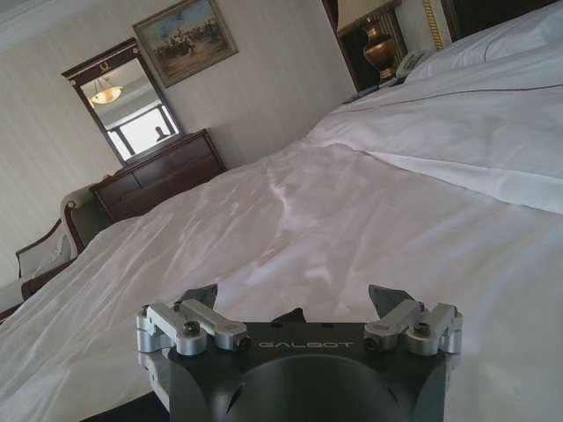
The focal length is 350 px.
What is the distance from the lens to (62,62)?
3158 mm

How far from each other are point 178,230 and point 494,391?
2.920 ft

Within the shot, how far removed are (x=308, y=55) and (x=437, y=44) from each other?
5.352 ft

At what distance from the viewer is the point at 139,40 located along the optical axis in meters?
3.195

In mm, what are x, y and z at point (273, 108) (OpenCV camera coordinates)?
(-46, -1085, 3530)

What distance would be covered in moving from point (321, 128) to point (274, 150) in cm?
228.7

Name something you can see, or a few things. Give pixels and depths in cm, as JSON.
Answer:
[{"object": "sheet", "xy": [352, 203], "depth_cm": 57.6}]

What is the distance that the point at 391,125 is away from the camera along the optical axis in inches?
30.39

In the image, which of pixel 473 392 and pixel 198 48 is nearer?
pixel 473 392

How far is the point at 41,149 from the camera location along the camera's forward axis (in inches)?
130.29

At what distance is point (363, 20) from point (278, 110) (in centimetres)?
144.4

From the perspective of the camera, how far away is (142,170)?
120.02 inches

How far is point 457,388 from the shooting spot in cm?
23.6

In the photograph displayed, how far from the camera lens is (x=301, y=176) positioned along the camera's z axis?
0.909 metres

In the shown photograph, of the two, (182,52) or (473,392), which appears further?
(182,52)

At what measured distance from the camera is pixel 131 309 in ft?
1.962

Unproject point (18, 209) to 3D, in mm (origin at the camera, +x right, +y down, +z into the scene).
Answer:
(-2590, -47, 3410)

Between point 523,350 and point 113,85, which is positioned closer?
point 523,350
